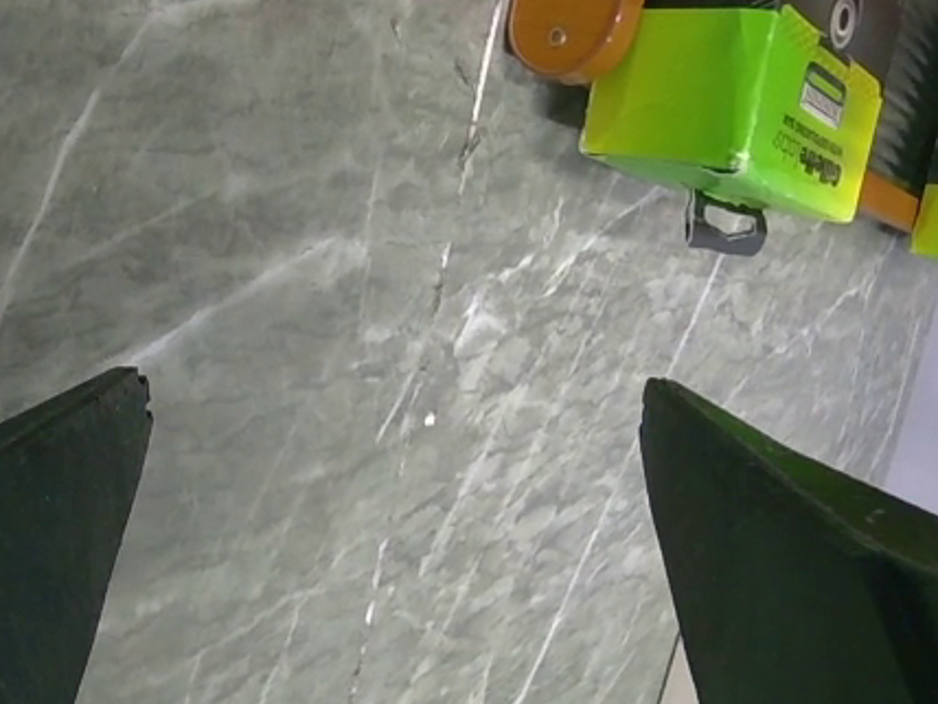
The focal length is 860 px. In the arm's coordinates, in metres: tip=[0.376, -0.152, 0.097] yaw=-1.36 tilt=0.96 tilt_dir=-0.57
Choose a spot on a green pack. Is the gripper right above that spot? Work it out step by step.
Green pack: at (744, 97)
Going straight down, the gripper lands at: (153, 297)
Gap right in the image: about 0.133 m
Gap up in the image: about 0.048 m
Image right, in the arm's axes = (cos(yaw), sin(yaw)) = (cos(-1.36), sin(-1.36)) = (0.209, -0.978)
Image up, in the arm's axes = (-sin(yaw), cos(yaw)) = (0.978, 0.209)
Move = gap right * image right + gap up * image up = 0.133 * (0.209, -0.978) + 0.048 * (0.978, 0.209) = (0.075, -0.120) m
Goal = tip + move = (0.376, -0.152) + (0.075, -0.120) = (0.451, -0.272) m
Length of the move = sqrt(0.075^2 + (-0.120)^2) = 0.142 m
Lined up (within 0.02 m)? 0.142 >= 0.02, so no
